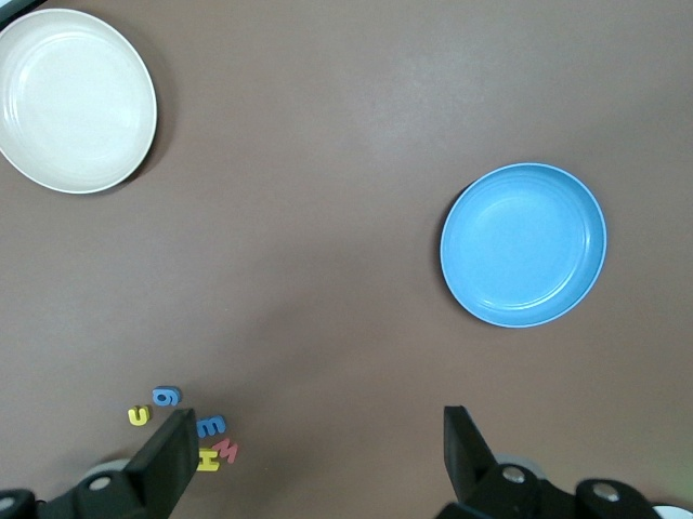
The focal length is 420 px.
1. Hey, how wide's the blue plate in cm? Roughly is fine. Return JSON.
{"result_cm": 20}
